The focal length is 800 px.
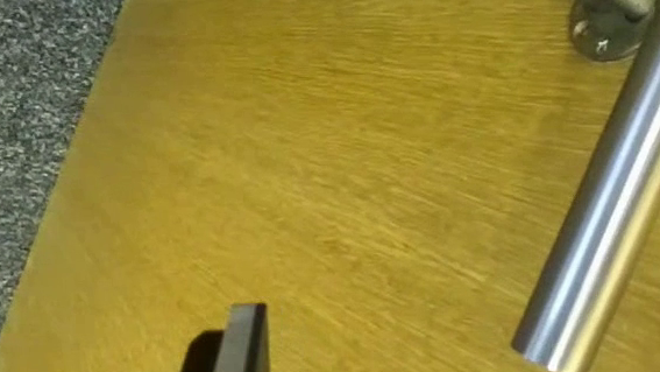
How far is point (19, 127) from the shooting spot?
106.7cm

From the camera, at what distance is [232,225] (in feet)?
1.688

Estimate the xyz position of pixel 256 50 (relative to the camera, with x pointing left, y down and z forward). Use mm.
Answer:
(53, -98, 585)

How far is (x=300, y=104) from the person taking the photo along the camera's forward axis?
48.5 cm

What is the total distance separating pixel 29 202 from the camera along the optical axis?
1.086 metres

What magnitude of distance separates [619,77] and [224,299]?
289 mm

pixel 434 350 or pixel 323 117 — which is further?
pixel 323 117

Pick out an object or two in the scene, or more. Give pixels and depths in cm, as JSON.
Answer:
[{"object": "door handle", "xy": [650, 151], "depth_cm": 18.1}]

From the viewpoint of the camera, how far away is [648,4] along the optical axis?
10.46 inches

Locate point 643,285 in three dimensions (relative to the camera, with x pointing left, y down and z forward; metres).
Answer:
(-0.093, 0.029, 0.235)

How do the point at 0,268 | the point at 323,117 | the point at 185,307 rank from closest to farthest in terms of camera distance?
the point at 323,117
the point at 185,307
the point at 0,268

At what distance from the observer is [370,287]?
13.96 inches

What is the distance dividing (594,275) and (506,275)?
104 millimetres

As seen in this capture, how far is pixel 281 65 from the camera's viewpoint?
53.5cm

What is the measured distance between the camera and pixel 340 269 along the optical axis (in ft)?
1.258

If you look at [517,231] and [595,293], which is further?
[517,231]

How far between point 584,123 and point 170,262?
0.384 m

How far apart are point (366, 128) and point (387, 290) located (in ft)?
0.323
